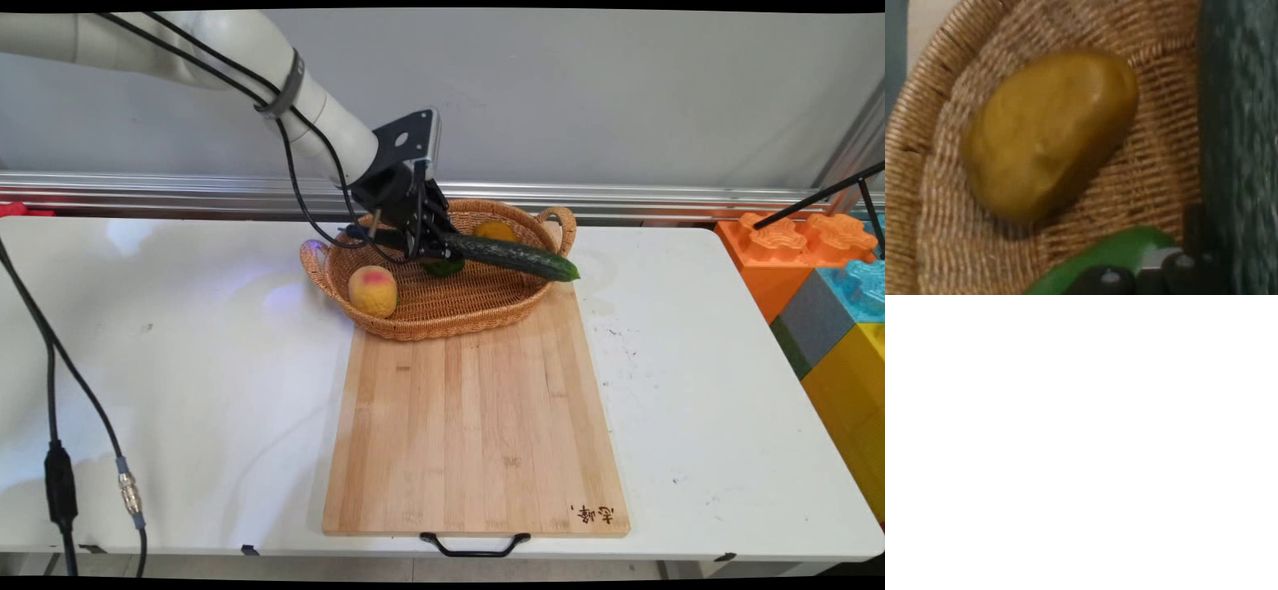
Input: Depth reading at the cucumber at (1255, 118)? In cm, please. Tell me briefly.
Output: Roughly 15.6 cm.
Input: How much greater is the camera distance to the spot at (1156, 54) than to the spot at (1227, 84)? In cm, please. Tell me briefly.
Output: Looks like 17.1 cm.
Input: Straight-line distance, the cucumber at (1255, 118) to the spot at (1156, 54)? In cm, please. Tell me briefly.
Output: ~18.1 cm
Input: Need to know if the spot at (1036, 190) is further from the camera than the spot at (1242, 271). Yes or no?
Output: Yes.
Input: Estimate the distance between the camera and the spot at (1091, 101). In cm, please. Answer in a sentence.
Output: The depth is 29.3 cm.
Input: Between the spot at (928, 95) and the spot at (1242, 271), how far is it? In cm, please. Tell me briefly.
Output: Somewhere around 19.4 cm.
